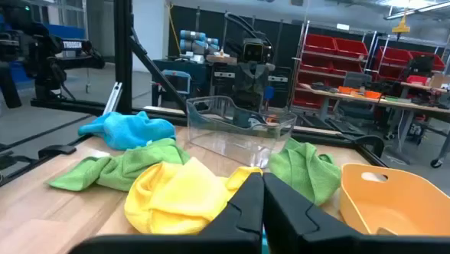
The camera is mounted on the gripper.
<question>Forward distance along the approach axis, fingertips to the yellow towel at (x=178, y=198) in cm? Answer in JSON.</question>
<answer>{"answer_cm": 19.6}</answer>
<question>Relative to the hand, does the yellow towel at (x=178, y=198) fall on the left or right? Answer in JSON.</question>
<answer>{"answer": "left"}</answer>
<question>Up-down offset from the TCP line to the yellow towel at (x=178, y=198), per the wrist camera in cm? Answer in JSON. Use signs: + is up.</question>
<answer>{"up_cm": -14.2}</answer>
